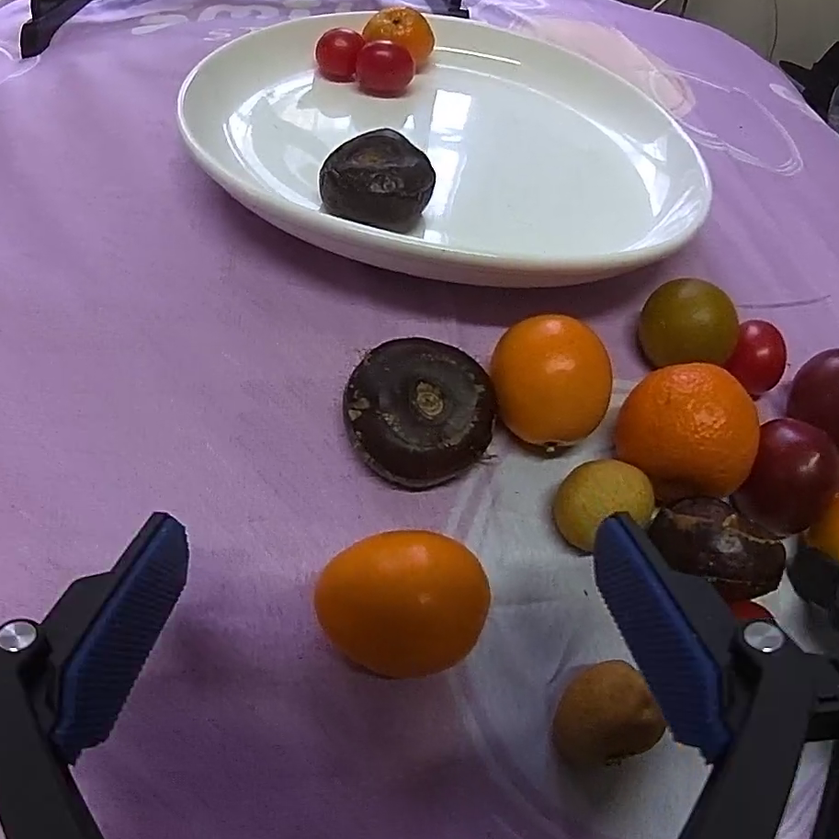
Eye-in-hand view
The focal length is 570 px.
Would pulling the yellow-green fruit at (598, 489) to the left bring it closer to the centre of the photo?

Yes

If the robot shifts sideways to the camera's right, does it go toward or away from the yellow-green fruit at (598, 489)?

Toward

Cropping slivers off the image's upper edge, which object is lost sooner, the red cherry tomato at (384, 66) or the dark fruit at (420, 406)?

The red cherry tomato

